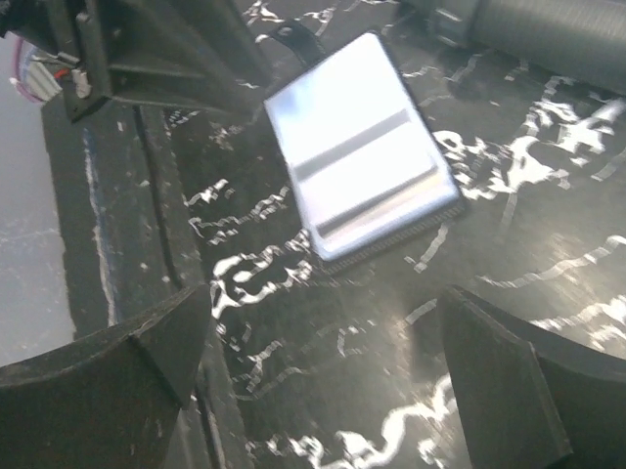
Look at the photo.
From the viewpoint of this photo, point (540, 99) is 9.7 inches away.
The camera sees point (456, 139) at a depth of 10.4 inches.
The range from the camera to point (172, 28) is 8.3 inches.
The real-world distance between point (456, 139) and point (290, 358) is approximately 7.1 inches.
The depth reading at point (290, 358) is 11.4 inches.
